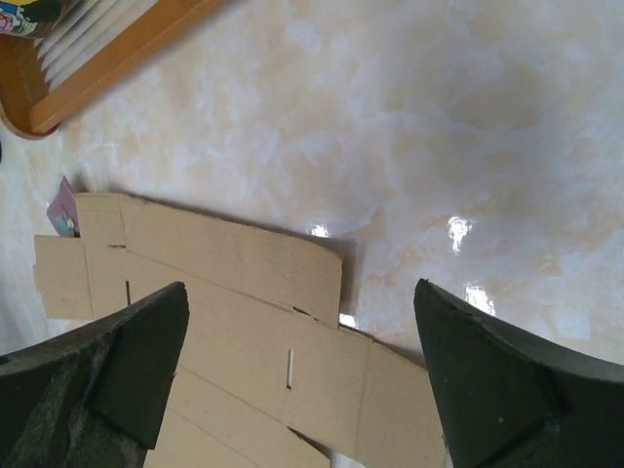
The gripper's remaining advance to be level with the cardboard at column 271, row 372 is 0.7 inches.
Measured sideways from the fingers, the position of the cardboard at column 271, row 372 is 1.0 inches left.
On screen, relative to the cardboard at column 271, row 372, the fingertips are higher.
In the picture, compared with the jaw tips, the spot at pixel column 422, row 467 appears lower.
